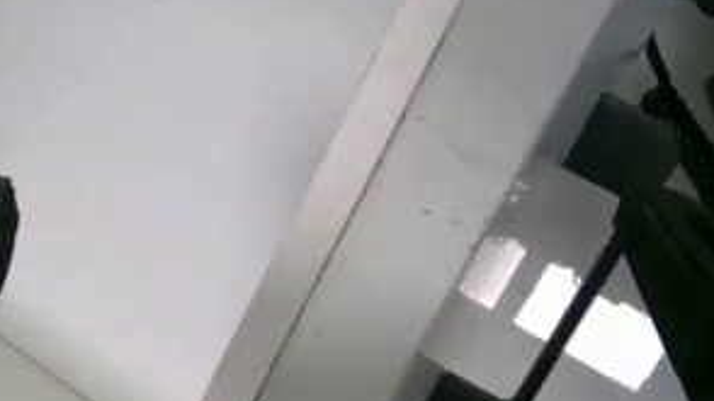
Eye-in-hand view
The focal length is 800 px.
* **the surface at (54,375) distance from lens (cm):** 33.8
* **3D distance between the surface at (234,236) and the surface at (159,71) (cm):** 7.3
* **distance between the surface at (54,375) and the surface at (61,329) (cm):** 2.2
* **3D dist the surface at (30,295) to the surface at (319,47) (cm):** 16.6
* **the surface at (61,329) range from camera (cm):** 33.6
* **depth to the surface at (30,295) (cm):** 33.9
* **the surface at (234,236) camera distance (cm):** 31.8
